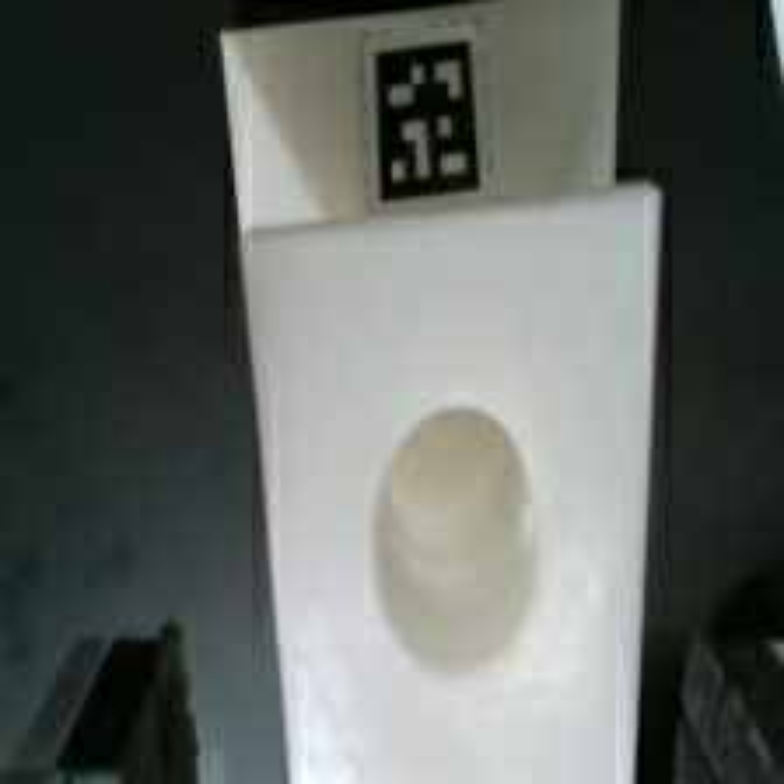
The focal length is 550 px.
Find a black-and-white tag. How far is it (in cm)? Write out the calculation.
Location: (428, 117)
Edges: (364, 120), (486, 109)
Apparent span = √((486 − 364)² + (120 − 109)²) = 122 px
Physical span ≈ 2.8 cm
Distance = focal length × physical span / apparent span = 550 × 2.8 / 122 = 12.6 cm
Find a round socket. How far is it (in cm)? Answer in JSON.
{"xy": [456, 526], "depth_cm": 10.5}
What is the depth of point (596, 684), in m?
0.088
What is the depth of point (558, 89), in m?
0.131
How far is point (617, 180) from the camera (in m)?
0.137
